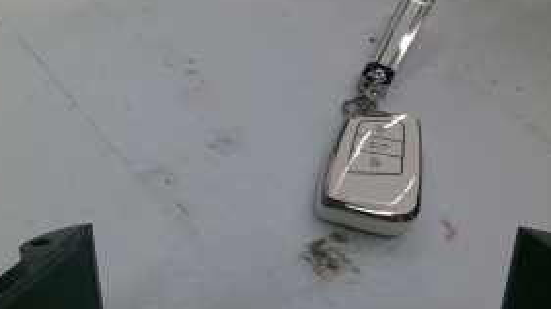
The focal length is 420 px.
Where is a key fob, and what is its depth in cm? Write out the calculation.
Location: (372, 177)
Edges: (326, 168), (421, 177)
Apparent size = sqrt((421 - 326)^2 + (177 - 168)^2) = 95 px
Physical size ≈ 3.9 cm
Depth = focal length * physical size / apparent size = 420 * 3.9 / 95 = 17.2 cm
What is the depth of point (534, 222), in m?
0.188
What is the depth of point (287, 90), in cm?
22.5
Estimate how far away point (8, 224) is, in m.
0.167
